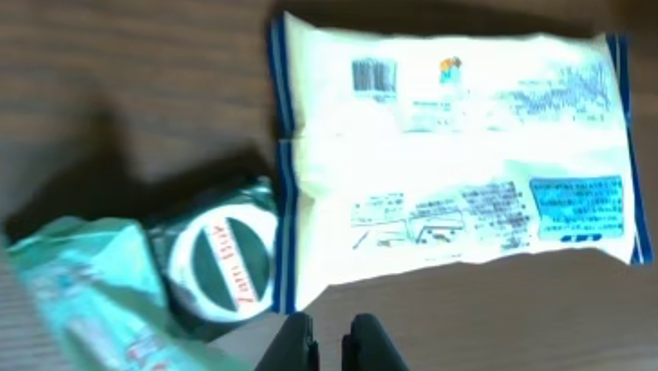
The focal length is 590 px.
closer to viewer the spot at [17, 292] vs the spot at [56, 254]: the spot at [56, 254]
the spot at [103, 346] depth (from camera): 23.2 cm
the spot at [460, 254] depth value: 28.6 cm
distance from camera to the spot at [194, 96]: 27.6 cm
